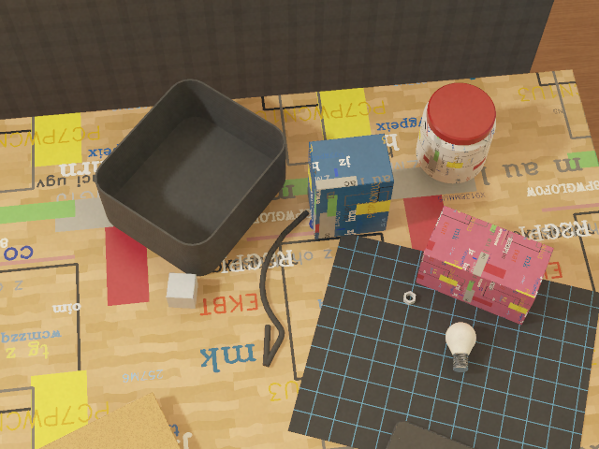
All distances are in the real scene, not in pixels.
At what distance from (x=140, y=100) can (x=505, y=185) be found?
55.6 cm

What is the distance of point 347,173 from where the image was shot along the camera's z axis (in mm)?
1124

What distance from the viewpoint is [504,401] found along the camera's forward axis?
1.131 m

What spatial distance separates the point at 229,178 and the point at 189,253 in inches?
5.65

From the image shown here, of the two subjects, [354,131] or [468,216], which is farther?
[354,131]

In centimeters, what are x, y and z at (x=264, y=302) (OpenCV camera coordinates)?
(-3.9, 8.7, 117.7)

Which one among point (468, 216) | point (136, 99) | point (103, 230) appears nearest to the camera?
point (468, 216)

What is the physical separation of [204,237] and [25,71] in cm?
39.7

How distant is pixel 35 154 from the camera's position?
50.01 inches

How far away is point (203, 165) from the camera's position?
1.262m

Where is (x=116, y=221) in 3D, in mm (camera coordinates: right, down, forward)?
(-208, -4, 1206)

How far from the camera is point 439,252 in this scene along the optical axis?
1.128 meters

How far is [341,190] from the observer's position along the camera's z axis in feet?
3.686

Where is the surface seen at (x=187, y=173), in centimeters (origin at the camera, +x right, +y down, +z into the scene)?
(-13.3, -6.1, 125.6)

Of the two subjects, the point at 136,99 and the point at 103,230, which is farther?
the point at 136,99

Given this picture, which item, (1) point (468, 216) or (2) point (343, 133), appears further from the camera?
(2) point (343, 133)

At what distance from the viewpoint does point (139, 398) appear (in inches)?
43.57

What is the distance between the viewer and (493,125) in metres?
1.195

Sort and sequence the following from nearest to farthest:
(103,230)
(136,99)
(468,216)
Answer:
(468,216), (103,230), (136,99)

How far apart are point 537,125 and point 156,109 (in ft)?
1.526

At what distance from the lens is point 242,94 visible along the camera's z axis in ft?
5.019

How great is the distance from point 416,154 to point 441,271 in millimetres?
188

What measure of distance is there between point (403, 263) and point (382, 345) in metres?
0.104
